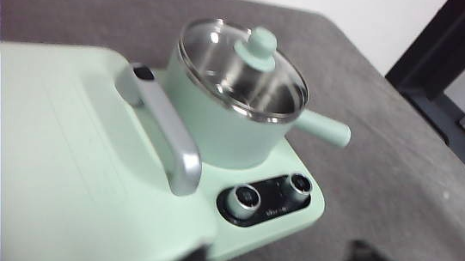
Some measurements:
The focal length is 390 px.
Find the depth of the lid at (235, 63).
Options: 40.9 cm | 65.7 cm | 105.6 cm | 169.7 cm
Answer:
40.9 cm
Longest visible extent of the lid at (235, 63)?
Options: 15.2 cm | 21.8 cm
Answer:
15.2 cm
